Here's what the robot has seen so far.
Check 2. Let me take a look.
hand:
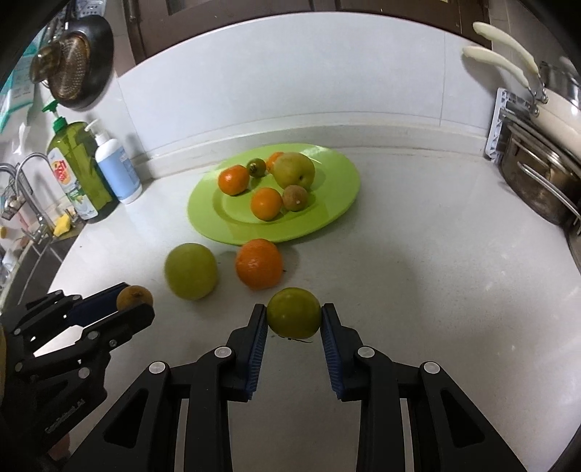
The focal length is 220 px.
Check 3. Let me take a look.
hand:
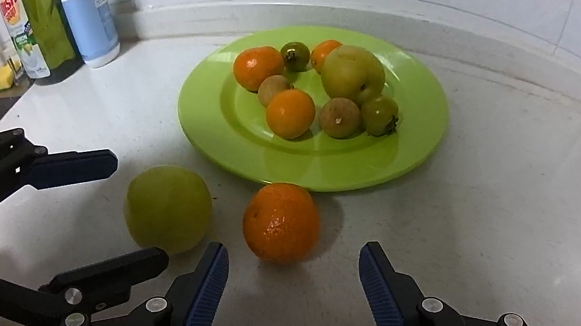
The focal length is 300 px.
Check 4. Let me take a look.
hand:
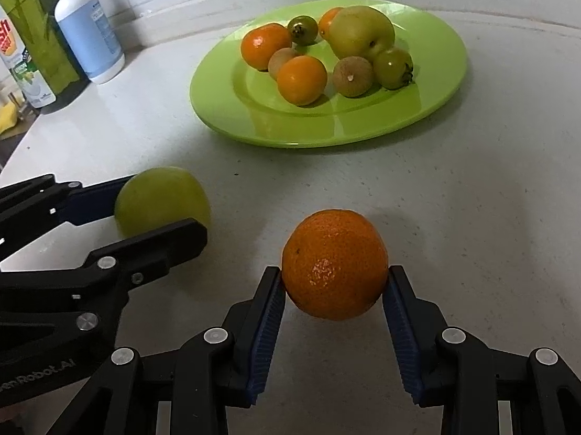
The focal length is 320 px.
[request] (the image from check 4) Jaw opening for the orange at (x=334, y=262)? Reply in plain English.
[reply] The width across the orange at (x=334, y=262) works out to 0.038 m.
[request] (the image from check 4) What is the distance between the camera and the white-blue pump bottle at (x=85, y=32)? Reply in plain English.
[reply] The distance between the lens and the white-blue pump bottle at (x=85, y=32) is 0.271 m.
